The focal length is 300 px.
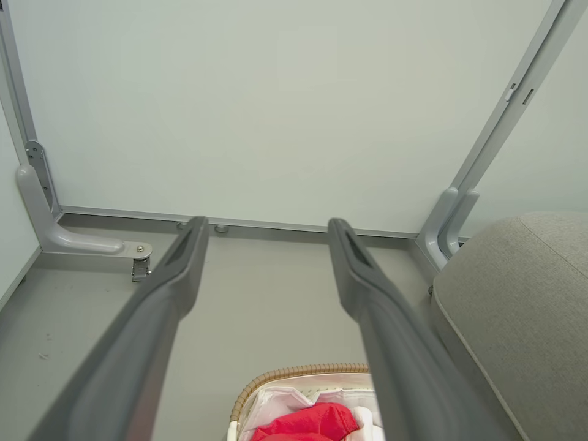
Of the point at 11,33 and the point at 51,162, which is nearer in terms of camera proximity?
the point at 11,33

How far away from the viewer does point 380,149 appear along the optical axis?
737mm

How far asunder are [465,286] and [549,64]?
524 mm

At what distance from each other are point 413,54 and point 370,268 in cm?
67.1

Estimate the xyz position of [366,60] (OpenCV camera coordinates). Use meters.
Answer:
(0.144, -0.319, 0.615)

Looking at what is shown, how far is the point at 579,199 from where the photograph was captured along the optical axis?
37.05 inches

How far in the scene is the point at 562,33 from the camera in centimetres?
64.7

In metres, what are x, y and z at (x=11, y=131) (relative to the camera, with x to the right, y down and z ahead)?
(-0.479, -0.154, 0.444)

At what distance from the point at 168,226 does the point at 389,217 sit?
2.051 ft

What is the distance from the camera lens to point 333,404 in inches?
17.00

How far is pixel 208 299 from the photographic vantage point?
2.179ft

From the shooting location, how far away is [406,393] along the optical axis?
0.06m

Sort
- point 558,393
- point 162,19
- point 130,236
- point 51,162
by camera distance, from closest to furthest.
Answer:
point 558,393, point 162,19, point 51,162, point 130,236

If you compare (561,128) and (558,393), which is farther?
(561,128)

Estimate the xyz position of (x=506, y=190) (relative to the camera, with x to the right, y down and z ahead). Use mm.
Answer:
(588, -82, 875)

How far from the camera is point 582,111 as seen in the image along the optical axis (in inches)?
30.01

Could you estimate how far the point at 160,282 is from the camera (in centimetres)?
7.9

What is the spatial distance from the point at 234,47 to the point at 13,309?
68.9 cm

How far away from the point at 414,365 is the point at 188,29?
0.63 metres

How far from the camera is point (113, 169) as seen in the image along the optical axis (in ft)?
2.12

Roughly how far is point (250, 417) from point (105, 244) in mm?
469

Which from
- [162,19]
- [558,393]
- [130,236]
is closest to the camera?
[558,393]
